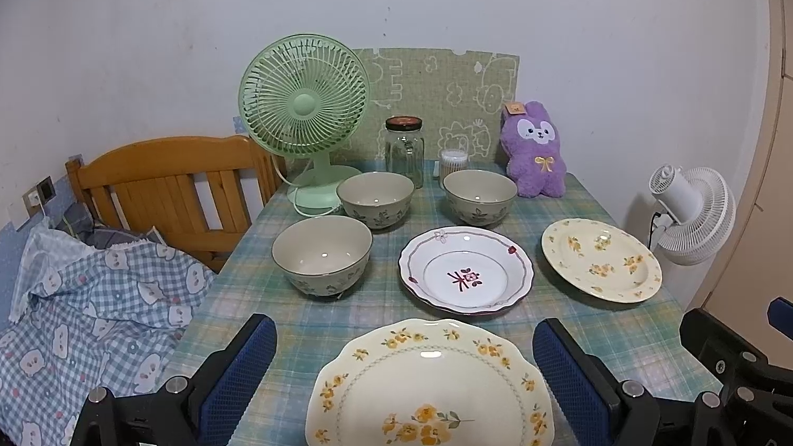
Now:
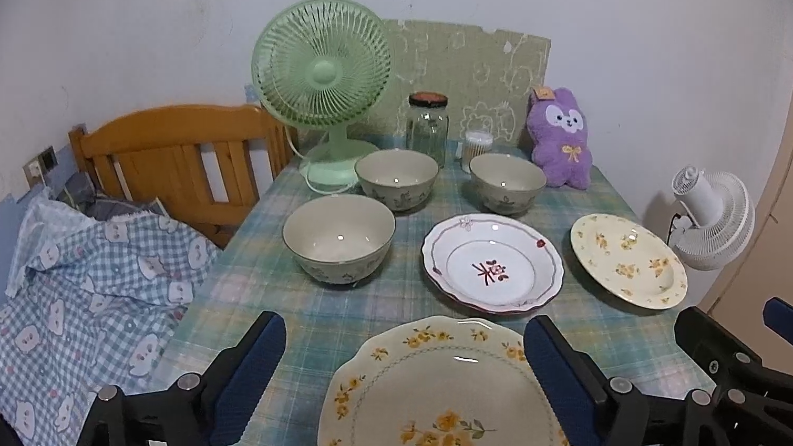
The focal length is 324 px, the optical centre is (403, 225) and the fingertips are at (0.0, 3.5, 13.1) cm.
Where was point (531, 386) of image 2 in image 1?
[502, 379]
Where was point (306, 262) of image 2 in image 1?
[293, 277]
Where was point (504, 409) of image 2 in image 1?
[478, 401]
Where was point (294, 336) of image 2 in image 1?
[286, 345]
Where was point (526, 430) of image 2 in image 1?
[500, 419]
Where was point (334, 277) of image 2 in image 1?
[319, 289]
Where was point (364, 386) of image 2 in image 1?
[347, 383]
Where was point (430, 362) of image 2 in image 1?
[407, 360]
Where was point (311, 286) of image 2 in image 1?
[300, 299]
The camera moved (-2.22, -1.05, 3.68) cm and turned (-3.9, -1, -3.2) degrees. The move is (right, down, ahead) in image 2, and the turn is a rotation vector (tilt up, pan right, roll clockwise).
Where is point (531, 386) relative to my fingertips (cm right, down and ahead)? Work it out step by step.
Match in image 1: (502, 379)
Lens distortion: too large to triangulate
Depth by eye ≈ 25.3 cm
Right of the camera ≈ 11.6 cm
Down from the camera ≈ 14.7 cm
Offset = (right, down, depth) - fingertips = (11.6, 14.7, 25.3) - (0.0, 3.5, 13.1) = (11.6, 11.2, 12.2) cm
Between the fingers? no
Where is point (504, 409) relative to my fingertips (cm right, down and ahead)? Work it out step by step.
Match in image 1: (478, 401)
Lens distortion: too large to triangulate
Depth by eye ≈ 24.4 cm
Right of the camera ≈ 8.9 cm
Down from the camera ≈ 16.3 cm
Offset = (right, down, depth) - fingertips = (8.9, 16.3, 24.4) - (0.0, 3.5, 13.1) = (8.9, 12.8, 11.3) cm
Between the fingers? no
